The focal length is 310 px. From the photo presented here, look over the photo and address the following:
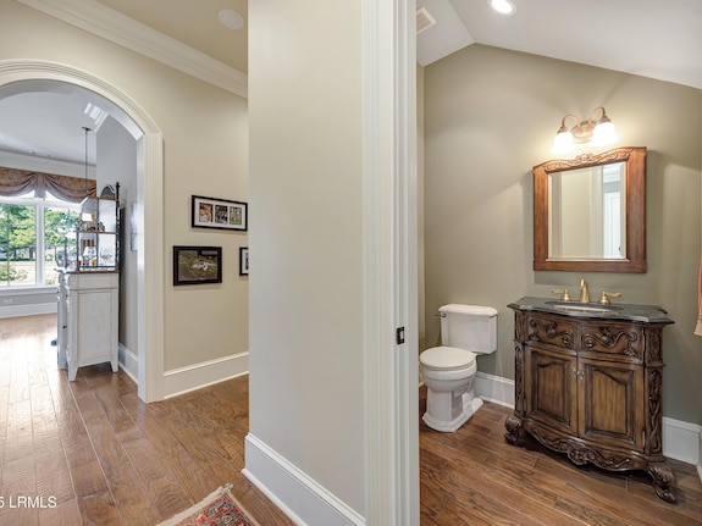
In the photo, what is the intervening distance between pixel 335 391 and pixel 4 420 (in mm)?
2765

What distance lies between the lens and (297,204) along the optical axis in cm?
147

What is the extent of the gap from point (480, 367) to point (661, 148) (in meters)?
1.95

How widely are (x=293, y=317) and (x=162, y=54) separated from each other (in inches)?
108

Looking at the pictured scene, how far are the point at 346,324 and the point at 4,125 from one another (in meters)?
6.59

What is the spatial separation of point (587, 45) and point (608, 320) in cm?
164

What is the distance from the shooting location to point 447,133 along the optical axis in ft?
9.39

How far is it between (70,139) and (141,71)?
401cm

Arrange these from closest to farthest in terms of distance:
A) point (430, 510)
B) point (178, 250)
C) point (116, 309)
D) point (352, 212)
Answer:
point (352, 212), point (430, 510), point (178, 250), point (116, 309)

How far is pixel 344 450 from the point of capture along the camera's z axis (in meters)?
1.26

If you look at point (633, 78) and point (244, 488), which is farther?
point (633, 78)

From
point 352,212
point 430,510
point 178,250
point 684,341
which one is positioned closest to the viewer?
point 352,212

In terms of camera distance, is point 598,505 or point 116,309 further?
point 116,309

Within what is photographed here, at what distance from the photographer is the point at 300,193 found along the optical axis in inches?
57.2

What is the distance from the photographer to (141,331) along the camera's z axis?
2679mm

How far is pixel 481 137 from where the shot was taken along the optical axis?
8.74ft

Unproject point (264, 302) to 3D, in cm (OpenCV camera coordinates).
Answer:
(-47, 21, 168)

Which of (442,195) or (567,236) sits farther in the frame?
(442,195)

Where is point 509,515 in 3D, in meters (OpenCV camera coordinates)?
(0.74, 1.18, 1.47)

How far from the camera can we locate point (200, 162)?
2965 mm

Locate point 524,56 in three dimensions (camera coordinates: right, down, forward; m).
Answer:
(1.33, -1.58, 2.41)

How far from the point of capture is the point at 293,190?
1.49 m

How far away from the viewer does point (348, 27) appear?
1236 mm
